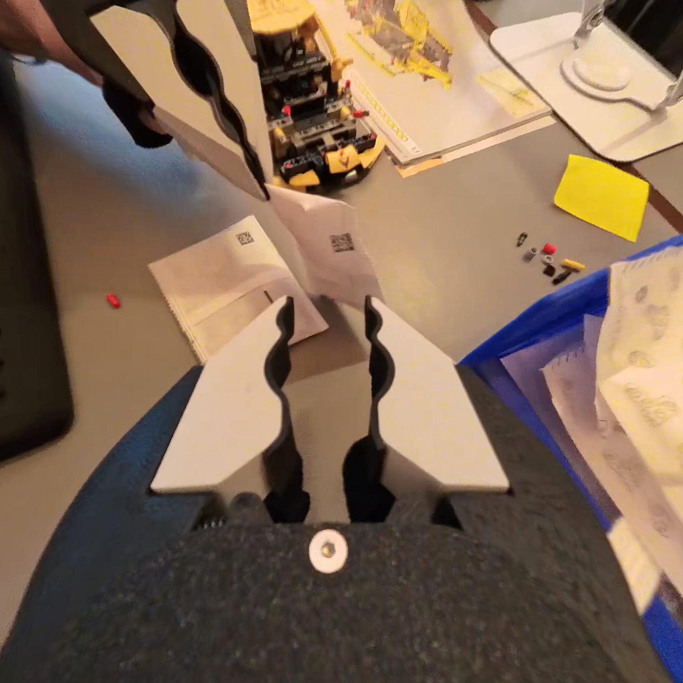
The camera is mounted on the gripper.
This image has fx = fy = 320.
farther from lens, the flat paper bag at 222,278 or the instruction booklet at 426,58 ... The instruction booklet.
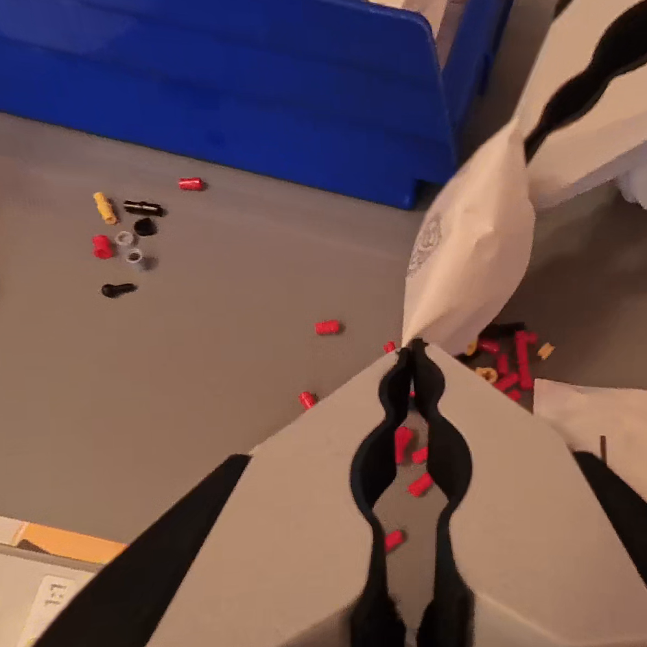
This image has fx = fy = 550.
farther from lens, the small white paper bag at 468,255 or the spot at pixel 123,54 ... The spot at pixel 123,54.
